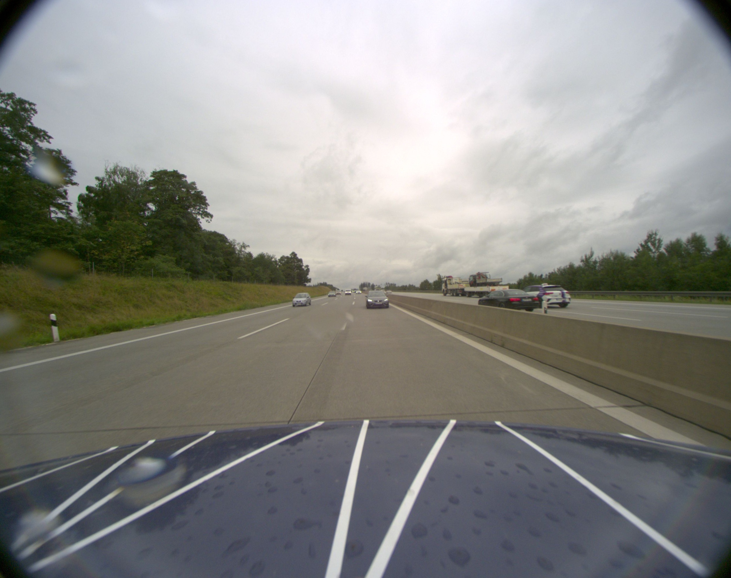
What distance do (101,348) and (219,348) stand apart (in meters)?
4.40

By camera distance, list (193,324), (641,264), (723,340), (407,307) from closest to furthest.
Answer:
(723,340) → (193,324) → (407,307) → (641,264)

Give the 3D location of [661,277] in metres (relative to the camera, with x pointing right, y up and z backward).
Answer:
(53.04, 2.53, -46.17)

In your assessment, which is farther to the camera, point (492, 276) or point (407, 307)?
point (492, 276)

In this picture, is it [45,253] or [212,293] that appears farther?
[212,293]

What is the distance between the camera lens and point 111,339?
1046 cm

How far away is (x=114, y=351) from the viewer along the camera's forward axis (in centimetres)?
811

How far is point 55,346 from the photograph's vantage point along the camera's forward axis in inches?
387

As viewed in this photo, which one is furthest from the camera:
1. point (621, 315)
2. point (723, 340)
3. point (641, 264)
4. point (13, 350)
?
point (641, 264)

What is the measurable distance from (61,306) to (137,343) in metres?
10.1

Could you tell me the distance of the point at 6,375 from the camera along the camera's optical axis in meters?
5.95

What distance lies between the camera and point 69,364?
6.69 meters

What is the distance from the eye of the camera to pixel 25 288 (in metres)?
13.8

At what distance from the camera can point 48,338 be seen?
10281 millimetres

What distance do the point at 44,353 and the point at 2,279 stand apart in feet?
35.2

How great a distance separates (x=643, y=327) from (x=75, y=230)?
41.9m

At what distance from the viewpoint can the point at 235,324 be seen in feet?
46.1

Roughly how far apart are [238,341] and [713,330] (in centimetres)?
1582

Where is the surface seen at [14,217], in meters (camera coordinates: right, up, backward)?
(-27.80, 5.88, -20.26)

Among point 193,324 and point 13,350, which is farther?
point 193,324

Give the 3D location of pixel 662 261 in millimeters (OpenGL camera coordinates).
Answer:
(56948, 5865, -49505)

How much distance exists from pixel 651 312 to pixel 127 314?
30.9m

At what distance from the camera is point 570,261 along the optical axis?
69159 millimetres
